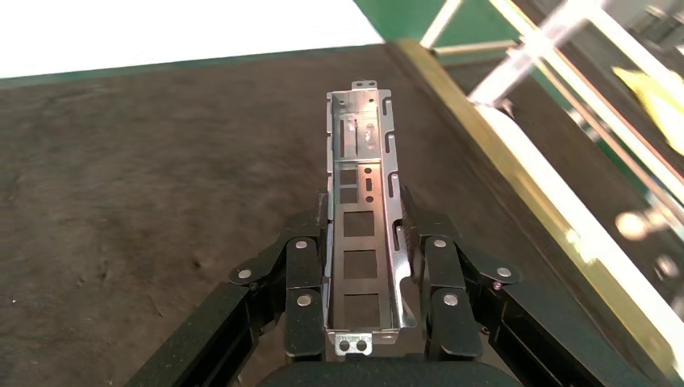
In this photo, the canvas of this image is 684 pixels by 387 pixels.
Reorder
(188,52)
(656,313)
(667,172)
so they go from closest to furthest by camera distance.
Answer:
(188,52) → (656,313) → (667,172)

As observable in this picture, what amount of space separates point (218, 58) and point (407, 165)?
0.670 feet

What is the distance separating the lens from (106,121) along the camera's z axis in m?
0.255

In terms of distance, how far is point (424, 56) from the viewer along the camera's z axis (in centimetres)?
44.0

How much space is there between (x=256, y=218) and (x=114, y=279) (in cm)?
10.1

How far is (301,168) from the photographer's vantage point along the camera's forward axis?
0.309 meters

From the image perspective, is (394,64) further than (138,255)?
Yes

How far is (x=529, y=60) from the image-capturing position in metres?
0.485

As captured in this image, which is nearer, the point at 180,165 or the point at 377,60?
the point at 180,165

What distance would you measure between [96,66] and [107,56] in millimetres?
14

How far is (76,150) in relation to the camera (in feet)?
0.786

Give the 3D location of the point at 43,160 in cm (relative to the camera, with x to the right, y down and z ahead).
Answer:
(-19.8, -2.4, 22.9)

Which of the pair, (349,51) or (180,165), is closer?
(180,165)

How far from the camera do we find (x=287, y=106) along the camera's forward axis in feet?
1.072

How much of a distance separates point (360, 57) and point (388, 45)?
54 mm

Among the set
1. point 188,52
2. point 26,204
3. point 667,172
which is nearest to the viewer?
point 26,204

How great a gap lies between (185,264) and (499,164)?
0.332 meters

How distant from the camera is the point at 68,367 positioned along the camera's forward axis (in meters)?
0.197

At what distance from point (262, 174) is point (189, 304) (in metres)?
0.114

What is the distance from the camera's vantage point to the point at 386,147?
18.1 centimetres

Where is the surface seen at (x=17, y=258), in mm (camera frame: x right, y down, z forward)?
(-192, 36, 205)

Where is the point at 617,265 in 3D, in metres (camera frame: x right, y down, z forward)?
(0.371, 0.092, 0.470)

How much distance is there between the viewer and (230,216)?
26.6 centimetres
